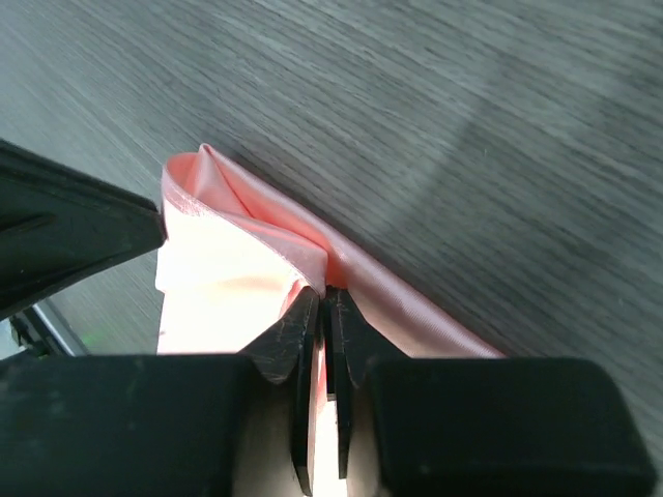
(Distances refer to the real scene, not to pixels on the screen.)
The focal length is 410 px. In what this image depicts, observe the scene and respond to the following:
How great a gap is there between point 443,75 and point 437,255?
0.051 meters

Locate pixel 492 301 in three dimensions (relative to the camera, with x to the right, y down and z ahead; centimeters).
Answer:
(4.7, 1.6, 11.9)

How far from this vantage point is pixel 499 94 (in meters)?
0.101

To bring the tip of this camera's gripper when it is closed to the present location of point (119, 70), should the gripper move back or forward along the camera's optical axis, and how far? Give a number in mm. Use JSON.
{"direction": "forward", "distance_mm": 47}

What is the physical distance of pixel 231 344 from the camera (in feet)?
0.614

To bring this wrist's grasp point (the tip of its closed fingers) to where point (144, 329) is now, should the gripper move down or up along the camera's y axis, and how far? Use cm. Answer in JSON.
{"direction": "down", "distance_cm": 3.7}

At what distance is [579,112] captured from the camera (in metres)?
0.092

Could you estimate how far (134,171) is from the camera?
0.216 m

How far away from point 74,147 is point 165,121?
0.344 ft

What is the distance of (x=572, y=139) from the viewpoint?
9.5cm

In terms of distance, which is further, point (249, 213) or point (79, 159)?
point (79, 159)

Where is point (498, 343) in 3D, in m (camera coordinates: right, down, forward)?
(0.050, 0.029, 0.122)

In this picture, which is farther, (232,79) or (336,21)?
(232,79)

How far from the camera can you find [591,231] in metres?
0.098

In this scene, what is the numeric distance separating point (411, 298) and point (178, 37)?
0.139m

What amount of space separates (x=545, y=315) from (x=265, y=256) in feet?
0.312

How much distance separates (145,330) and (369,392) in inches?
10.79

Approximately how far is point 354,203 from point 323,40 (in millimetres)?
52

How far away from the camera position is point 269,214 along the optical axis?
0.152 meters

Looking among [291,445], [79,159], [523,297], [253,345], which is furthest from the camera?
[79,159]

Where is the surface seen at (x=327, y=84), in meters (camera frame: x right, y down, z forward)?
(-0.002, -0.053, 0.130)

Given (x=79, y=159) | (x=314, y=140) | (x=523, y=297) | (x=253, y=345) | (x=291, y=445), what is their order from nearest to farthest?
(x=291, y=445)
(x=253, y=345)
(x=523, y=297)
(x=314, y=140)
(x=79, y=159)

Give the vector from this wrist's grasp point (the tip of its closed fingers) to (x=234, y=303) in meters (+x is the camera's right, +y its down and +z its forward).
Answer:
(-0.040, 0.006, 0.026)

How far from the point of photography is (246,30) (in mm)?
142

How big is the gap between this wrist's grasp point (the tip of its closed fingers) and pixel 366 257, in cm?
2.4

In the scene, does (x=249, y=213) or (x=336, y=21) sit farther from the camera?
(x=249, y=213)

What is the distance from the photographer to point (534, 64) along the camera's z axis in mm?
95
